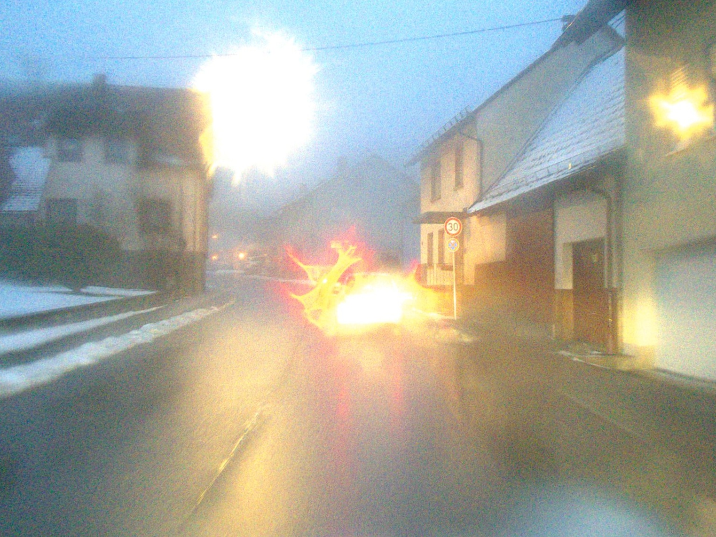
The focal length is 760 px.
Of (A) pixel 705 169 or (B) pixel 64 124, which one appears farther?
(B) pixel 64 124

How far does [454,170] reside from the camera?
27308mm

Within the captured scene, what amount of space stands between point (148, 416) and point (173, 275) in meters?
23.2

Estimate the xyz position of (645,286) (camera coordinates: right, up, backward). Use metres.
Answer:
(5.27, -0.31, -13.68)

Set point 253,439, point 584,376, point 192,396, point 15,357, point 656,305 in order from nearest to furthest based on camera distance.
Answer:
point 253,439, point 192,396, point 584,376, point 15,357, point 656,305

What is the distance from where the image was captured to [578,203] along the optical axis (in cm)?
1644

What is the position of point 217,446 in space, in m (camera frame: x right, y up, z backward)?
(-1.24, -1.50, -6.77)

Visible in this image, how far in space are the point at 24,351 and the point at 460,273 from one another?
16681mm

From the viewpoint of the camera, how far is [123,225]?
33949 millimetres

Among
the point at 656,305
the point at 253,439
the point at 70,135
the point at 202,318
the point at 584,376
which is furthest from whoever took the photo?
the point at 70,135

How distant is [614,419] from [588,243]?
358 inches

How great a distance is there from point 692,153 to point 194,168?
1037 inches

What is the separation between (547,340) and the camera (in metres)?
17.3

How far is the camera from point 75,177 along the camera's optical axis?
1323 inches

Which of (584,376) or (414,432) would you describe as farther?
(584,376)

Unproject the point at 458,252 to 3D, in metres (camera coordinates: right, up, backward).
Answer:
(3.26, 0.50, -24.52)

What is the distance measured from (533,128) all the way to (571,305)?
9209 millimetres

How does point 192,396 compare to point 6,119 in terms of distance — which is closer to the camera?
point 192,396

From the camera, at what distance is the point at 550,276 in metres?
18.0

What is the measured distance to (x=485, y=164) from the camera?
80.6 feet

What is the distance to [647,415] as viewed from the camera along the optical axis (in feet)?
26.7

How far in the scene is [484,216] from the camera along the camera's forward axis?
79.8 ft

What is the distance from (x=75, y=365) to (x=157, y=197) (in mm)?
22785
